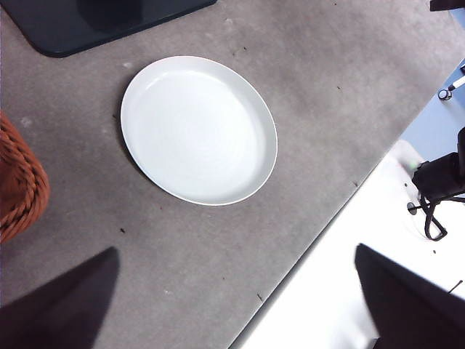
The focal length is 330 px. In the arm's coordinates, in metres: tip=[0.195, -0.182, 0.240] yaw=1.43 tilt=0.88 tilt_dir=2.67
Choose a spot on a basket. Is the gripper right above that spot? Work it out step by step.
Basket: at (25, 188)
Where the gripper would land: (151, 305)
Gap right in the image ≈ -0.109 m
Gap up in the image ≈ 0.071 m
Image right, in the arm's axes = (cos(yaw), sin(yaw)) = (cos(1.43), sin(1.43)) = (0.140, 0.990)
Image up, in the arm's axes = (-sin(yaw), cos(yaw)) = (-0.990, 0.140)
Move = gap right × image right + gap up × image up = -0.109 × (0.140, 0.990) + 0.071 × (-0.990, 0.140) = (-0.086, -0.098) m
New position = tip + move = (0.195, -0.182) + (-0.086, -0.098) = (0.109, -0.280) m
Length of the move = √((-0.086)² + (-0.098)²) = 0.130 m
Lined up (within 0.02 m)? 0.130 ≥ 0.02, so no
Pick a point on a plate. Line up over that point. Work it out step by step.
Plate: at (197, 126)
Where the gripper would land: (151, 305)
Gap right in the image ≈ 0.030 m
Gap up in the image ≈ 0.196 m
Image right, in the arm's axes = (cos(yaw), sin(yaw)) = (cos(1.43), sin(1.43)) = (0.140, 0.990)
Image up, in the arm's axes = (-sin(yaw), cos(yaw)) = (-0.990, 0.140)
Move = gap right × image right + gap up × image up = 0.030 × (0.140, 0.990) + 0.196 × (-0.990, 0.140) = (-0.190, 0.057) m
New position = tip + move = (0.195, -0.182) + (-0.190, 0.057) = (0.005, -0.125) m
Length of the move = √((-0.190)² + 0.057²) = 0.198 m
Lined up to begin with (within 0.02 m)? 0.198 ≥ 0.02, so no
